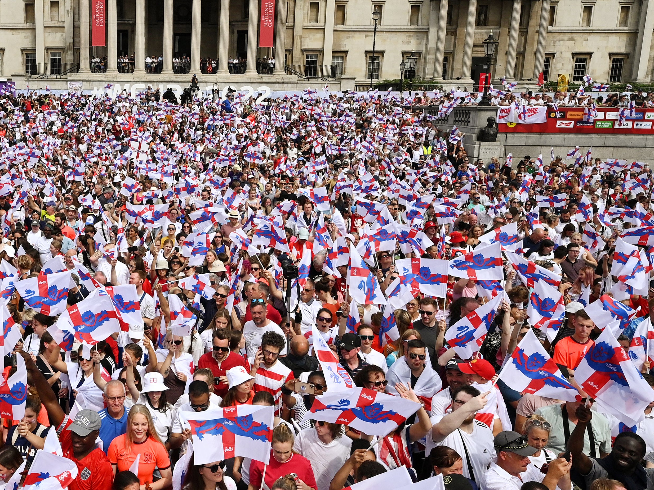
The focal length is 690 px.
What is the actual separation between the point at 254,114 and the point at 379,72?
35452 millimetres

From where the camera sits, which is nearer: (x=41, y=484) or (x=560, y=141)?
(x=41, y=484)

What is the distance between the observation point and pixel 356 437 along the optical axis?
19.3 ft

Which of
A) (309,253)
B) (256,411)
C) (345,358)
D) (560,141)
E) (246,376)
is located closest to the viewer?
(256,411)

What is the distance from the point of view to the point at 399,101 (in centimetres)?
4080

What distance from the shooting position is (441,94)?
45048 millimetres

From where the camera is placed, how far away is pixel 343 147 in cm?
2594

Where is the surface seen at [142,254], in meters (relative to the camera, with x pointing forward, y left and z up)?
(10.82, 2.99, -0.17)

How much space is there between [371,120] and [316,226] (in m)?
19.0

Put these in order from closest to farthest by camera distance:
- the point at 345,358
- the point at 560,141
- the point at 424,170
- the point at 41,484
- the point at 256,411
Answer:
the point at 41,484 → the point at 256,411 → the point at 345,358 → the point at 424,170 → the point at 560,141

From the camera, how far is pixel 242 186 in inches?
677

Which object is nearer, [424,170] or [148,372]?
[148,372]

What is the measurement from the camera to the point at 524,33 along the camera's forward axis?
6835 centimetres

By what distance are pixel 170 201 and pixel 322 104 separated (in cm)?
2372

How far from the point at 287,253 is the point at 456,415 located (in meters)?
6.43

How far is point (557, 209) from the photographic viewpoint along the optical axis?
16.3 metres

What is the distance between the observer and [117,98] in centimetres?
3765

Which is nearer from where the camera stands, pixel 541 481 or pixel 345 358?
pixel 541 481

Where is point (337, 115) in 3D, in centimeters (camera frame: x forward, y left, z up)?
(3420, -31, 629)

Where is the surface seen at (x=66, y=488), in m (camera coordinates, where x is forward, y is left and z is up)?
(4.62, 1.82, -1.72)

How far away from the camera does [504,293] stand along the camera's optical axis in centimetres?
1068

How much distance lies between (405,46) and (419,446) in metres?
63.3

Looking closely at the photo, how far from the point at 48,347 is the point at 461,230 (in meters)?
9.29
